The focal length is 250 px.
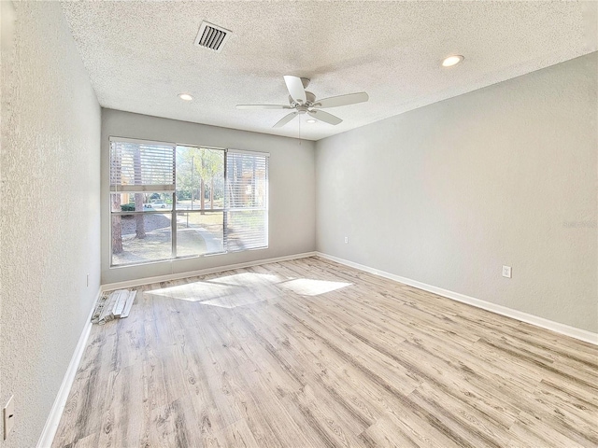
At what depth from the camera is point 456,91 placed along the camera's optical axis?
306cm

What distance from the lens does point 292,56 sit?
7.40 ft

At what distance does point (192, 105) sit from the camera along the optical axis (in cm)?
346

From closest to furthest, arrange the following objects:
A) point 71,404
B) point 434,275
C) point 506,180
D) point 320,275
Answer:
point 71,404
point 506,180
point 434,275
point 320,275

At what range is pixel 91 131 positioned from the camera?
109 inches

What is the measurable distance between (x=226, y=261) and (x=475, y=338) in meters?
3.80

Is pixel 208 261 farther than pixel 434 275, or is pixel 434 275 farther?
pixel 208 261

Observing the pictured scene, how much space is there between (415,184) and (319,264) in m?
2.33

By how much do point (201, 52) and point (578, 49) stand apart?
3.24 m

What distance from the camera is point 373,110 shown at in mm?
3699

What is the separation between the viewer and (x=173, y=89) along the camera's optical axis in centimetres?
294

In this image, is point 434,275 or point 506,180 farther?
point 434,275

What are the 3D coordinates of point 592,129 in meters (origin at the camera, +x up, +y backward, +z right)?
(0.84, -2.24, 2.59)

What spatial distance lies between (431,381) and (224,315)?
2.07 metres

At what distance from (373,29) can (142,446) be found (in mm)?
3032

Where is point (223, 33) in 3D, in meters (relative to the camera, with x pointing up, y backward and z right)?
(1.46, -1.94, -0.57)

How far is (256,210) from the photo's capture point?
5059mm

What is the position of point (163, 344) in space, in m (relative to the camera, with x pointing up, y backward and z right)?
(-1.09, -2.30, -1.22)

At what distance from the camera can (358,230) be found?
186 inches

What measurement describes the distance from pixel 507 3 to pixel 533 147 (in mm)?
1527

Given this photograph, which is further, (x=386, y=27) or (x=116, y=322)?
(x=116, y=322)

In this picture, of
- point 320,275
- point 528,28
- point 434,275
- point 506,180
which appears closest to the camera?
point 528,28

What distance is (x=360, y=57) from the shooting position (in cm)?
229
